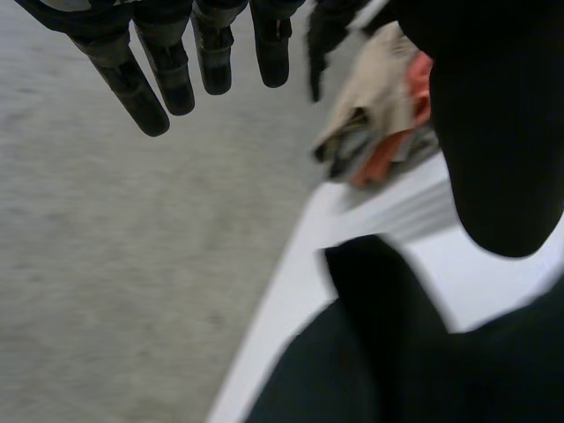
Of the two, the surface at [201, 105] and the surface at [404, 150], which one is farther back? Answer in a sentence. For the surface at [201, 105] versus the surface at [404, 150], the deeper object is the surface at [201, 105].
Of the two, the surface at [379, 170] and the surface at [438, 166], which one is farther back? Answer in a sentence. For the surface at [379, 170] versus the surface at [438, 166], the deeper object is the surface at [379, 170].
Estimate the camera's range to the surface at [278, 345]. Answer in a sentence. The camera depth at the surface at [278, 345] is 532 mm.
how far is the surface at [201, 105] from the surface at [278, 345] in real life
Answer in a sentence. Measured point to point, the surface at [278, 345] and the surface at [201, 105] are 593 mm apart.
